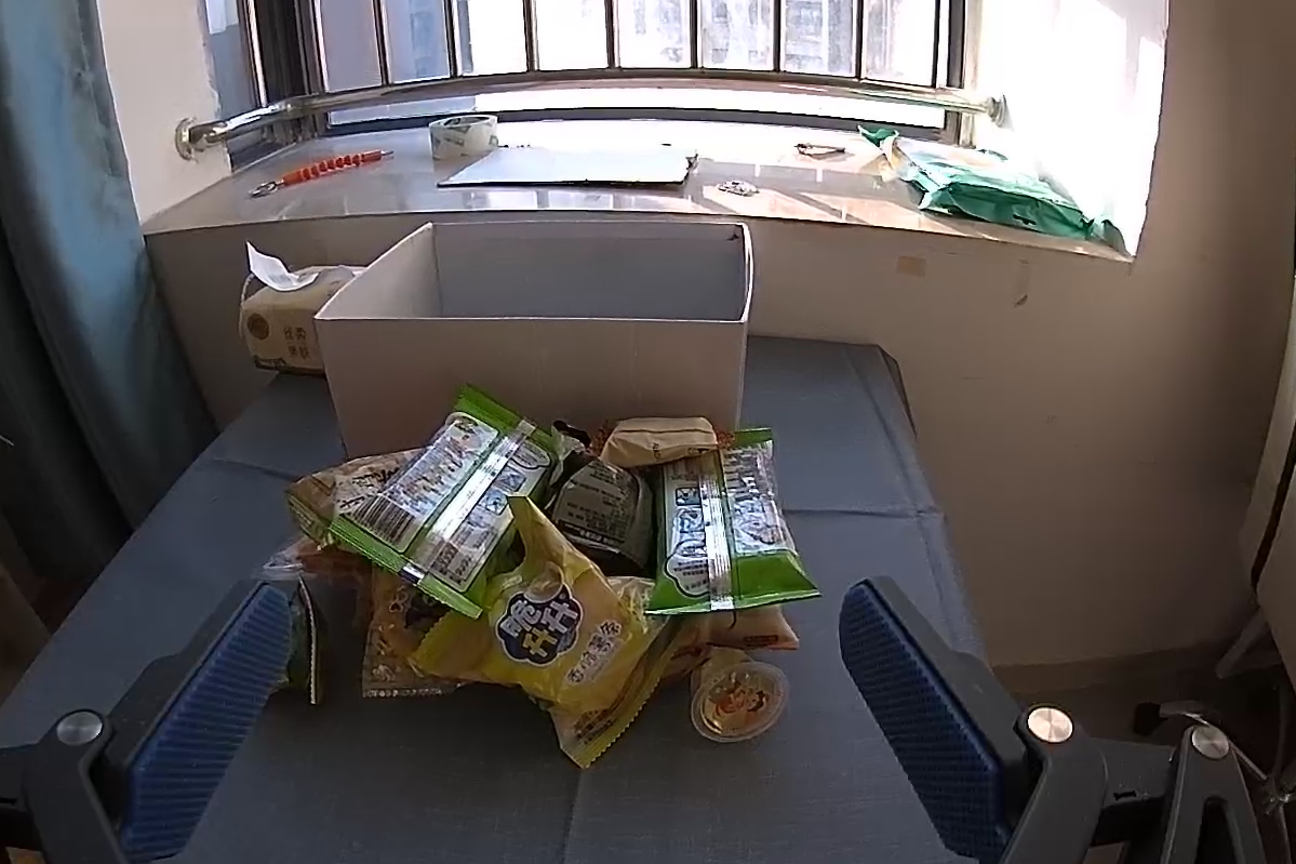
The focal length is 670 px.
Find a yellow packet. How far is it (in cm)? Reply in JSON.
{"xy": [556, 635], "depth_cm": 27.5}
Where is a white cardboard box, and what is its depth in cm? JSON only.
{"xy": [585, 322], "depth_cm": 40.1}
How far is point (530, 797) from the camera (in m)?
0.26
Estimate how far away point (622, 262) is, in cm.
58.4
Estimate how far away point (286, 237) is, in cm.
67.7
